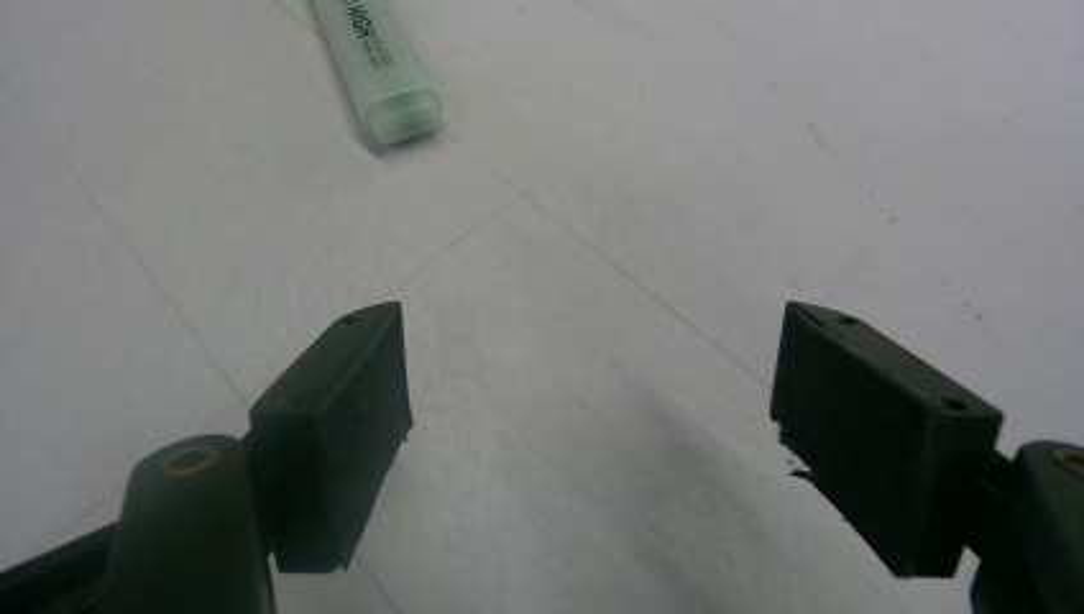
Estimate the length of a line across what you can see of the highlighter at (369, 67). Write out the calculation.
True span ≈ 2.4 cm
Edge pixels: (343, 79), (413, 49)
Apparent span = √((413 − 343)² + (79 − 49)²) = 76 px
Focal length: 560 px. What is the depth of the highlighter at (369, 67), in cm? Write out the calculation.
Depth = focal length × true span / apparent span = 560 × 2.4 / 76 = 17.7 cm
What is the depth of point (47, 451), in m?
0.128
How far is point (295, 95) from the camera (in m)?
0.187
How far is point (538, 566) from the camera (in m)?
0.118
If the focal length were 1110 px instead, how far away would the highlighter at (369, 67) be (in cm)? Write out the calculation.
Depth = focal length × true span / apparent span = 1110 × 2.4 / 76 = 35.1 cm
